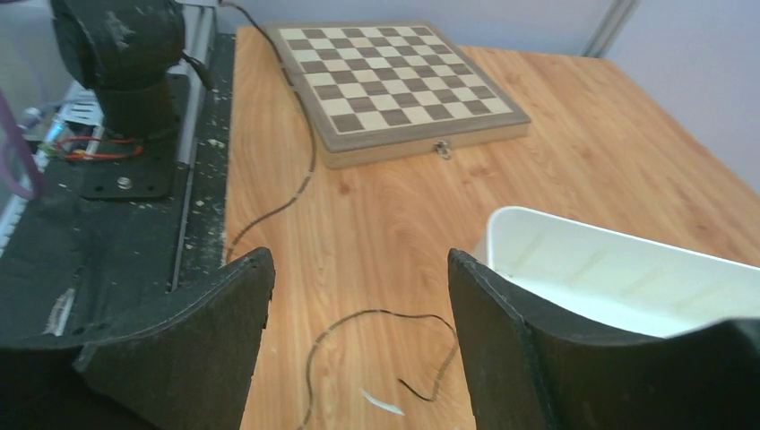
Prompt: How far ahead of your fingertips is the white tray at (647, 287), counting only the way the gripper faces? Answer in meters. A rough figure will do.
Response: Roughly 0.09 meters ahead of the tips.

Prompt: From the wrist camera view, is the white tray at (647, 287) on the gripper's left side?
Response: Nope.

